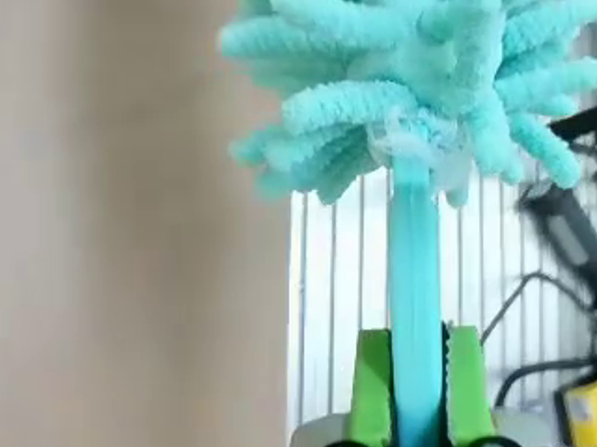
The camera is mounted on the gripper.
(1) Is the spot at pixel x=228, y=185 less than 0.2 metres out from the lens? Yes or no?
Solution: No.
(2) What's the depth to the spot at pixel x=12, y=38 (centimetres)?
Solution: 38.1
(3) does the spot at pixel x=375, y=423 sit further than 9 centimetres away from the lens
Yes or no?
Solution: Yes.
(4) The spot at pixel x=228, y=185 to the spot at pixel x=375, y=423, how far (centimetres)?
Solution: 32.9
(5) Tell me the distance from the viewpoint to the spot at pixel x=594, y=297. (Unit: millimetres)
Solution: 755
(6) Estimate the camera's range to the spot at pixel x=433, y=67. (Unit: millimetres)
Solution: 108
